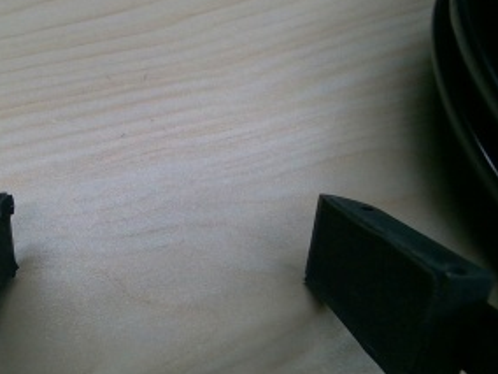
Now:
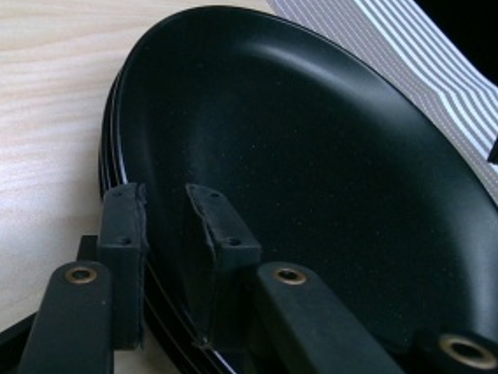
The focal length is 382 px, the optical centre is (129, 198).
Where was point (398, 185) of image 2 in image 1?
out of view
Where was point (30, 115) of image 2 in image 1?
[288, 73]
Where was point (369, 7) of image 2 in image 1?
out of view
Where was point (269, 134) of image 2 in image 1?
out of view
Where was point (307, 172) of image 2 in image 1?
out of view
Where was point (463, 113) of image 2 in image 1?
out of view
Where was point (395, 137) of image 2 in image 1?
out of view
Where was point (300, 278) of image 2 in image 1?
on the gripper
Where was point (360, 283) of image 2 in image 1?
out of view
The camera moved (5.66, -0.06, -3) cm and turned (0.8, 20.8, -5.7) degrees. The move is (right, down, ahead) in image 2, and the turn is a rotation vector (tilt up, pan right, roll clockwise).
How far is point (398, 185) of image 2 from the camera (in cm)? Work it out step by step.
Same point in image 1: out of view, so can't triangulate
Depth by eye ≈ 21.0 cm
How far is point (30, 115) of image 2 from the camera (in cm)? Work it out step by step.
Same point in image 1: (288, 73)
Lens distortion: small
Without the rotation = (288, 73) rotated by (-0.8, -20.8, 5.7) degrees = (151, 97)
Parallax in x = 151 − 30 = 121 px
Pixels from centre = 151 − 129 = 22 px
Depth = (focal length × move right − pixels from centre × move ahead) / parallax = (382 × 5.66 − 22 × (-3)) / 121 = (2162.12 − (-66)) / 121 = 2228.12 / 121 = 18.4 cm
